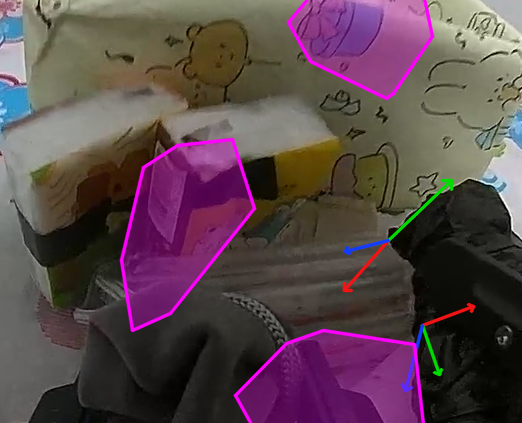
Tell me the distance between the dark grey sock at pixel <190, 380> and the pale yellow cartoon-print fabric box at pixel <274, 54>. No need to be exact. 0.10 m
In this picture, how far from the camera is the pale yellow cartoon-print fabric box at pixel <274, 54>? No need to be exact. 0.14 m
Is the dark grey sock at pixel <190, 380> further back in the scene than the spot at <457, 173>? No
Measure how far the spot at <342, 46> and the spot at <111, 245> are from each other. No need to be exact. 0.10 m
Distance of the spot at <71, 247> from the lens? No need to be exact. 0.13 m
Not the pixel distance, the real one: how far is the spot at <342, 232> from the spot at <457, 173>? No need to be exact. 0.07 m
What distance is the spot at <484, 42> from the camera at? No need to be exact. 0.15 m
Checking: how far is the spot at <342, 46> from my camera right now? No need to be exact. 0.15 m
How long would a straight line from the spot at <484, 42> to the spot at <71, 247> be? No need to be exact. 0.16 m
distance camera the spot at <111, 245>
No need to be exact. 0.14 m
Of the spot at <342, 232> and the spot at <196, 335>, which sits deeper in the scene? The spot at <342, 232>
